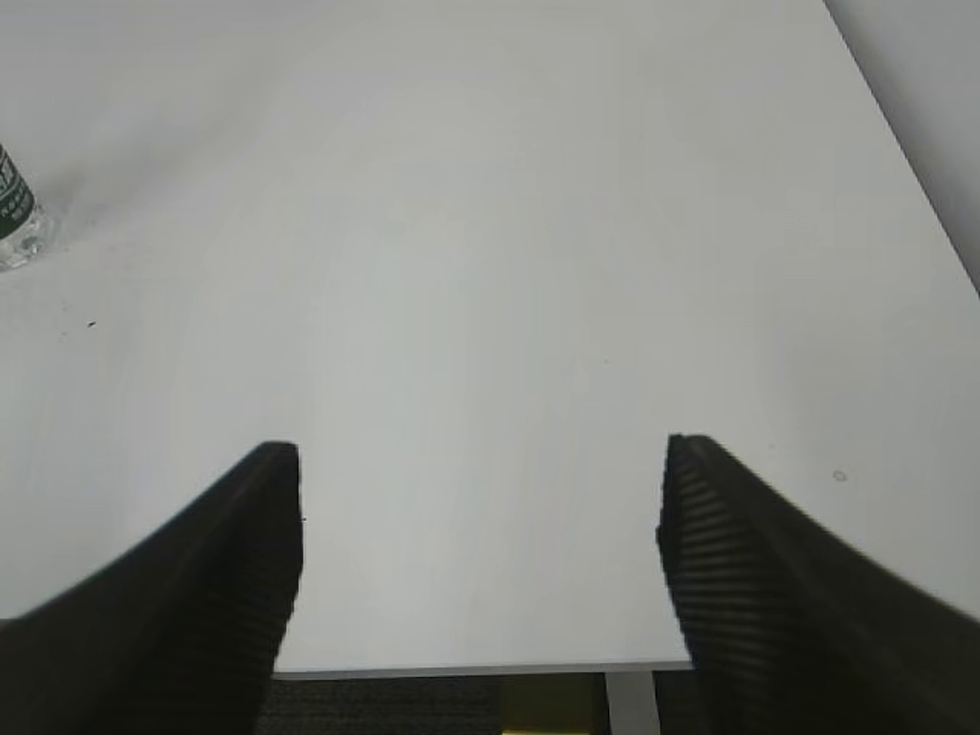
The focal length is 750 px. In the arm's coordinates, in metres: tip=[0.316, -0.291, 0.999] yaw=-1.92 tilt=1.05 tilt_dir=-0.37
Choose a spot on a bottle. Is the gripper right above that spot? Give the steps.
Bottle: at (25, 222)
Spot straight below the gripper: (457, 731)
Offset right in the picture ≈ -0.244 m
Offset up in the picture ≈ 0.254 m
Picture right, in the arm's axes = (cos(yaw), sin(yaw)) = (cos(-1.92), sin(-1.92)) = (-0.342, -0.940)
Picture up, in the arm's axes = (-sin(yaw), cos(yaw)) = (0.940, -0.342)
Move = offset right × picture right + offset up × picture up = -0.244 × (-0.342, -0.940) + 0.254 × (0.940, -0.342) = (0.322, 0.142) m
New position = tip + move = (0.316, -0.291) + (0.322, 0.142) = (0.638, -0.149) m
Distance to move = √(0.322² + 0.142²) = 0.352 m
Lined up (within 0.02 m)? 0.352 ≥ 0.02, so no
